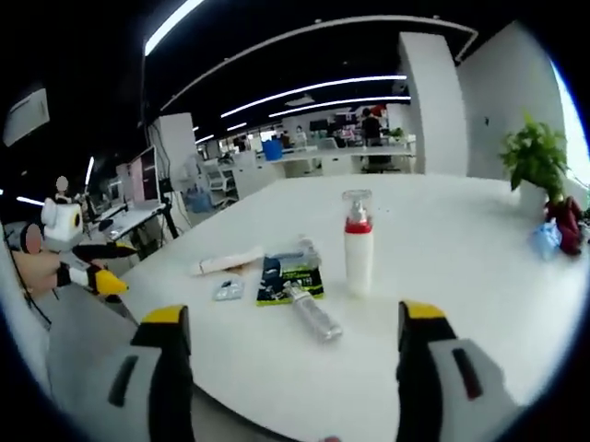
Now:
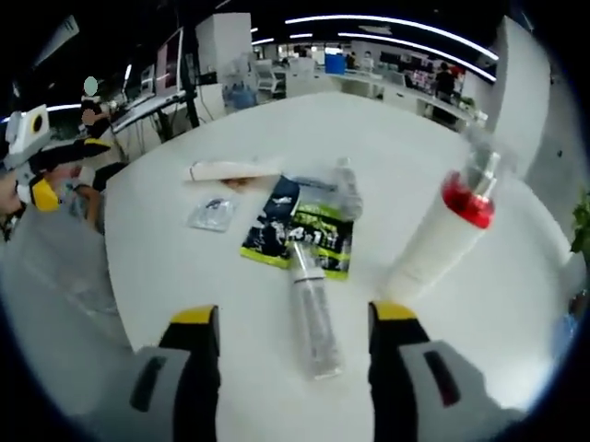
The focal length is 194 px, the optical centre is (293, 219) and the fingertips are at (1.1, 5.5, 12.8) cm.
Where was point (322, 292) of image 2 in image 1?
[311, 301]
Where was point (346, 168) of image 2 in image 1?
[305, 239]
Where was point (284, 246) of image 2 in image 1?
[282, 292]
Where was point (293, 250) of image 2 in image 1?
[287, 291]
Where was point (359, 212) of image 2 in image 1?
[320, 260]
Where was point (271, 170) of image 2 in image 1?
[257, 255]
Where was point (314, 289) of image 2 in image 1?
[306, 301]
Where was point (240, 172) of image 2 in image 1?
[238, 261]
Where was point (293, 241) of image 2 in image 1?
[286, 288]
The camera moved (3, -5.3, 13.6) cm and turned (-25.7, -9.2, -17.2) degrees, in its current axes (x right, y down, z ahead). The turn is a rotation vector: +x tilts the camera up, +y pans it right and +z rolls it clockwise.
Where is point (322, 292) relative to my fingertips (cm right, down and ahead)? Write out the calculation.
Same point in image 1: (311, 301)
Lens distortion: too large to triangulate
Depth by eye ≈ 14.2 cm
Right of the camera ≈ 2.3 cm
Down from the camera ≈ 5.6 cm
From the fingertips = (right, down, depth) - fingertips = (2.3, 5.6, 14.2) - (1.1, 5.5, 12.8) = (1.2, 0.1, 1.4) cm
Between the fingers? maybe
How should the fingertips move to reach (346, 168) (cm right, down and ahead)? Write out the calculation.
Same point in image 1: (305, 239)
Lens distortion: too large to triangulate
Depth by eye ≈ 26.3 cm
Right of the camera ≈ 7.6 cm
Down from the camera ≈ -7.3 cm
From the fingertips = (right, down, depth) - fingertips = (7.6, -7.3, 26.3) - (1.1, 5.5, 12.8) = (6.5, -12.8, 13.5) cm
Between the fingers? no
